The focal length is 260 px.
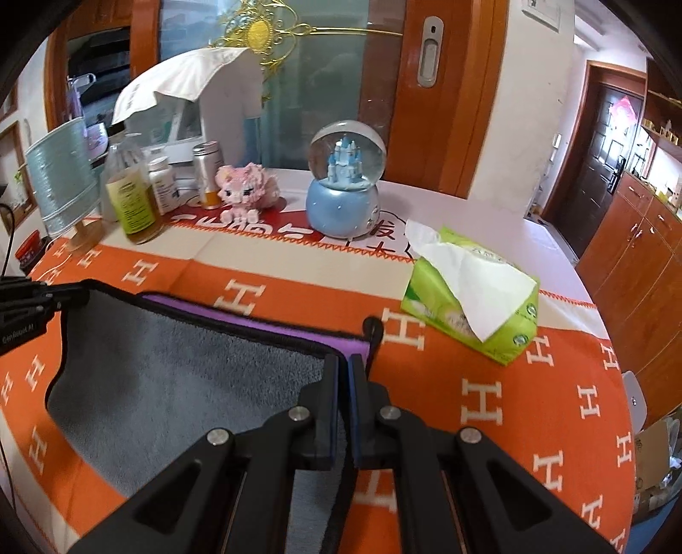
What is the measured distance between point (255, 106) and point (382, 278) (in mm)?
465

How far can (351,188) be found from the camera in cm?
30.1

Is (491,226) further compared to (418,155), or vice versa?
(418,155)

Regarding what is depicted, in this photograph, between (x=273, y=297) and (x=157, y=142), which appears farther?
(x=157, y=142)

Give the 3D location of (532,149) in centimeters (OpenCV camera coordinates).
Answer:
(40.1, -30.2, 37.6)

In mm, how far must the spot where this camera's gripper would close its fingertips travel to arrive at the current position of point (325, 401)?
45

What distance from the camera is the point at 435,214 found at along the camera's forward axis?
0.428 metres

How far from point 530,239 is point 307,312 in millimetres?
456

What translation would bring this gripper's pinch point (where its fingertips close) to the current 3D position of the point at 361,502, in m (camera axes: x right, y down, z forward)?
(0.013, 0.114, 0.014)

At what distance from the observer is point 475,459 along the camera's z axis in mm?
54

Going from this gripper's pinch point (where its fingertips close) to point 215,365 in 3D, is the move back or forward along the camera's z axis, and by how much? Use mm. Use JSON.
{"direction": "forward", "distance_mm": 52}

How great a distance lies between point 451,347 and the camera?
24.0cm

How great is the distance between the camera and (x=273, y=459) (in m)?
0.057

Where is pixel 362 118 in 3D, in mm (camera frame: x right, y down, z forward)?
(44, -374, 469)

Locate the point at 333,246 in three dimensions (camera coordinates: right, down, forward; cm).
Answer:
(-1.1, -6.1, 33.5)

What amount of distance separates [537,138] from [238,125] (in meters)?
0.627

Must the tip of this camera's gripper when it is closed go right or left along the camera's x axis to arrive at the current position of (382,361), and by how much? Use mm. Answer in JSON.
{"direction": "right", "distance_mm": 36}

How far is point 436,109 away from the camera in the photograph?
0.391m

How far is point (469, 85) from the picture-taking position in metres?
0.328

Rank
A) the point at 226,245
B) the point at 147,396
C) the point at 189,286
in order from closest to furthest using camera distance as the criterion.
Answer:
the point at 147,396 → the point at 189,286 → the point at 226,245

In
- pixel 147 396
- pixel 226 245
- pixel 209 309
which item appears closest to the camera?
pixel 147 396

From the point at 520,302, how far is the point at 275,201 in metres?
0.363

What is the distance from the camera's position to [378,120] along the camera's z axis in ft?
1.498

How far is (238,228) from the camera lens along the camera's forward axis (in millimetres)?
357

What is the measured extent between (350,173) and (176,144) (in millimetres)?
351

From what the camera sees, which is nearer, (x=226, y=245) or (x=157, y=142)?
(x=226, y=245)

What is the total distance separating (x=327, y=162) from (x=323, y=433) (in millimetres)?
321
